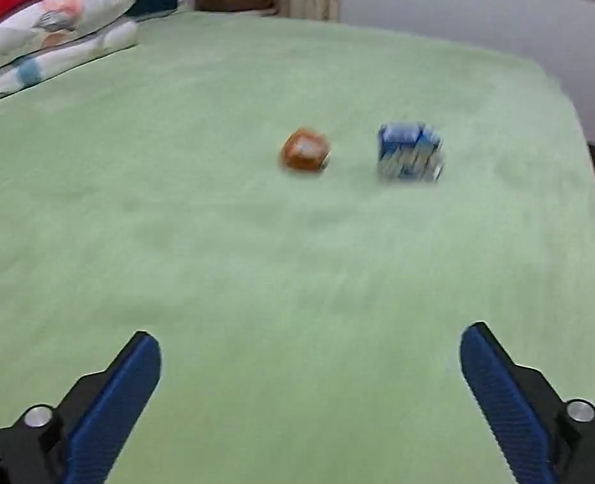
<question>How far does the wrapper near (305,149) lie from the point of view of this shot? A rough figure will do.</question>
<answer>Close to 46 centimetres.</answer>
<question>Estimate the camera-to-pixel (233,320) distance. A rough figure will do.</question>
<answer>Around 28 centimetres.</answer>
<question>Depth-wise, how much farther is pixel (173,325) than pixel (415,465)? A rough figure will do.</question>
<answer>8 centimetres behind.</answer>
